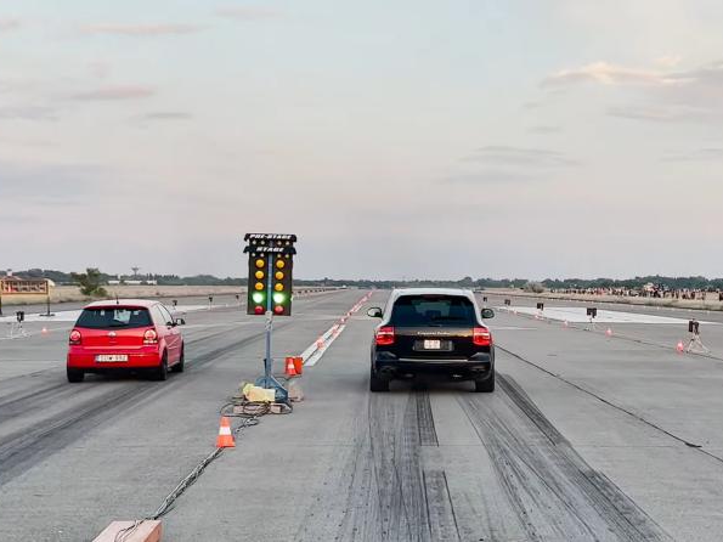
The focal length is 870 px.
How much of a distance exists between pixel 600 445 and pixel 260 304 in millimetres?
6196

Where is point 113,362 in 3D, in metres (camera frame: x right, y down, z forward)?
(-4.60, 1.70, 16.17)

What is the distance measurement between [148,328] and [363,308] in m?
51.9

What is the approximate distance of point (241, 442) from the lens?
1016cm

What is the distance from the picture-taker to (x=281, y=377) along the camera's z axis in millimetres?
17533

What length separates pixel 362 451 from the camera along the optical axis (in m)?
9.56

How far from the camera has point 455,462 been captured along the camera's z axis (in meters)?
9.01

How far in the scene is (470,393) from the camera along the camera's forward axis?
1498 cm

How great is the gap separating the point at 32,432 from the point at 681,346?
19754mm

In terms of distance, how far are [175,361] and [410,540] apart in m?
12.4

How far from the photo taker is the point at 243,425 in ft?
37.4

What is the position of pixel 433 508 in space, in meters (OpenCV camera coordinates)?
(0.58, 1.94, 7.08)

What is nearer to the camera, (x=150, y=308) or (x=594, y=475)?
(x=594, y=475)

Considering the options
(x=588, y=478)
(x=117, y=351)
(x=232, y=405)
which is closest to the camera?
(x=588, y=478)

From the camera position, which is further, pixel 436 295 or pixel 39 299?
pixel 39 299

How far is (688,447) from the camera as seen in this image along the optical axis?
10.0m

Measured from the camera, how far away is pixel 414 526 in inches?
257

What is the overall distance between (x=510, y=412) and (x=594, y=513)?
570 cm

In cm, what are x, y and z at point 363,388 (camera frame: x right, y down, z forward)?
(4, 211, 1566)

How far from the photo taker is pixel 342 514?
6.88 meters

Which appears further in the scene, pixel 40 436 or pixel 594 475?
pixel 40 436

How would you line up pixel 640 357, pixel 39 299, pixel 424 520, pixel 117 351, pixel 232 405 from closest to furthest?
pixel 424 520 < pixel 232 405 < pixel 117 351 < pixel 640 357 < pixel 39 299

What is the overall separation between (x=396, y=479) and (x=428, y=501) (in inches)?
34.3
